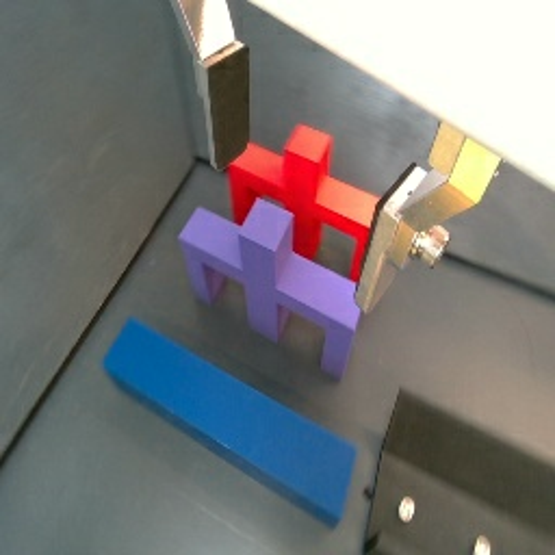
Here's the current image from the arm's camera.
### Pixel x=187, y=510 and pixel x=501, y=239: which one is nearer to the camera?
Pixel x=187, y=510 is in front.

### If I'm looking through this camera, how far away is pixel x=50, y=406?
Roughly 291mm.

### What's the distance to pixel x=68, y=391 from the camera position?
It's 297mm away.

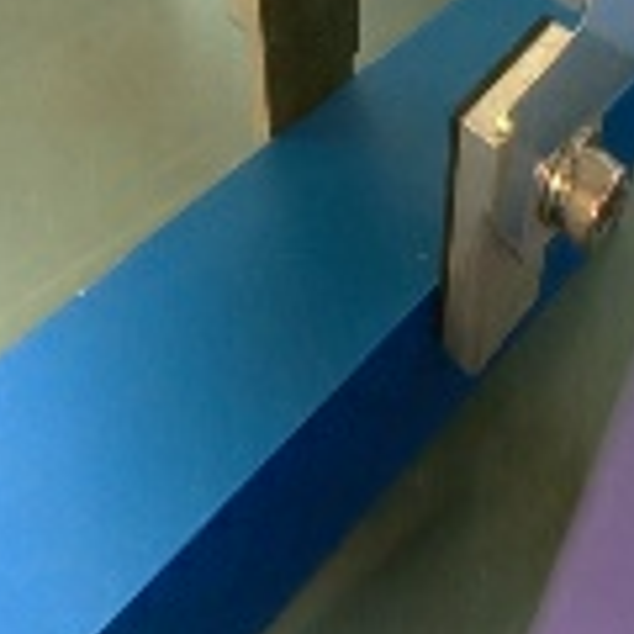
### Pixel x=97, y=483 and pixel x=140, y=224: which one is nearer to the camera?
Pixel x=97, y=483 is in front.

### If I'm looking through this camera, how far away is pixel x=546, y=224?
Roughly 115mm.

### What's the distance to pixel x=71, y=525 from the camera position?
It's 105mm away.

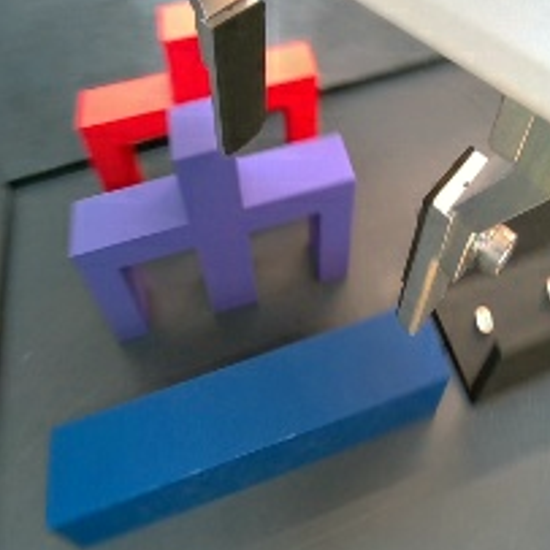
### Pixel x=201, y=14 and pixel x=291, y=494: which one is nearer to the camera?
Pixel x=201, y=14 is in front.

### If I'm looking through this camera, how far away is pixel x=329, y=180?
Roughly 234mm.

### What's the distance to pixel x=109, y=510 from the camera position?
It's 198mm away.

